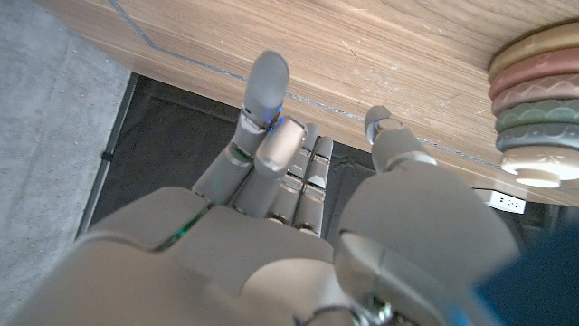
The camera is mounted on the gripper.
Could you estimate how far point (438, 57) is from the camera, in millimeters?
I'd estimate 229mm.
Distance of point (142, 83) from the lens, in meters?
Around 0.671m.
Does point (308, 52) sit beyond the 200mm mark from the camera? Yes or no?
yes
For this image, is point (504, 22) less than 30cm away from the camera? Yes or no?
yes
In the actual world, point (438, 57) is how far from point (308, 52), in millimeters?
160mm or so.
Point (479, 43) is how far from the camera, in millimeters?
Around 198mm.
